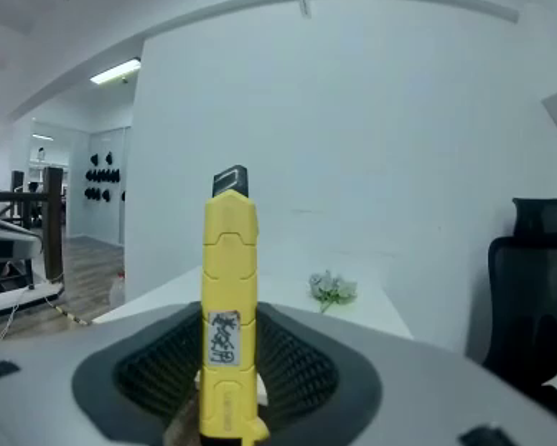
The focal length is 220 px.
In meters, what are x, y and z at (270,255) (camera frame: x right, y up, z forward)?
(-0.032, -0.145, 0.959)

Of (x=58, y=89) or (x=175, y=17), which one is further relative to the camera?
(x=58, y=89)

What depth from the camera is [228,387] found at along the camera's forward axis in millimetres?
99

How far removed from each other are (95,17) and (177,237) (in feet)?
7.180

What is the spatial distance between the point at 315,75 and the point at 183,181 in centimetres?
81.2

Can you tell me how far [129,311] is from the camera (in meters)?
0.518

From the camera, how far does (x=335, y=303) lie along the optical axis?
738mm

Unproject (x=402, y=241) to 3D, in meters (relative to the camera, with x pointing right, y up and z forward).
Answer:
(0.504, -0.082, 0.862)

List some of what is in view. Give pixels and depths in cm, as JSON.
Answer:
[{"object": "yellow utility knife", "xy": [227, 261], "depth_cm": 10.6}]

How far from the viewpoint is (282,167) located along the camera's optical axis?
3.003ft

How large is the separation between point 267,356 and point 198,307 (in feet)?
0.136

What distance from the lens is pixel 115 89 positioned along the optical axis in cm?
289.2

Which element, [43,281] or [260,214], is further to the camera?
[43,281]

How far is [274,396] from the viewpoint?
0.298ft

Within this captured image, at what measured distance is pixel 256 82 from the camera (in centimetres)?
89.3

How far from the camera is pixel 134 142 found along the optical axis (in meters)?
1.043

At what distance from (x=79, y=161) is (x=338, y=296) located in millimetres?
5336

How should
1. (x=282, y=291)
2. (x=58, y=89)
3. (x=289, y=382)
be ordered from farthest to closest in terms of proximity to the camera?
(x=58, y=89), (x=282, y=291), (x=289, y=382)
